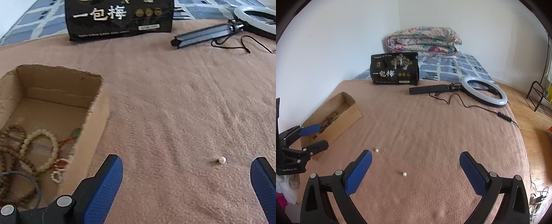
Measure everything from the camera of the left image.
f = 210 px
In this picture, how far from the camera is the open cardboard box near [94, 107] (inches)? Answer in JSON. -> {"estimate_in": 8.7}
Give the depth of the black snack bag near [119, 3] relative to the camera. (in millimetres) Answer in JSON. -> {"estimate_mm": 407}
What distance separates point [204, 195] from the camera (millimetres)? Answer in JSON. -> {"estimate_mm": 206}
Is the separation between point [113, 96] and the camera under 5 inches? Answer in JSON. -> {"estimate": false}
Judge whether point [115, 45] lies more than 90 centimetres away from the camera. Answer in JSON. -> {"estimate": false}
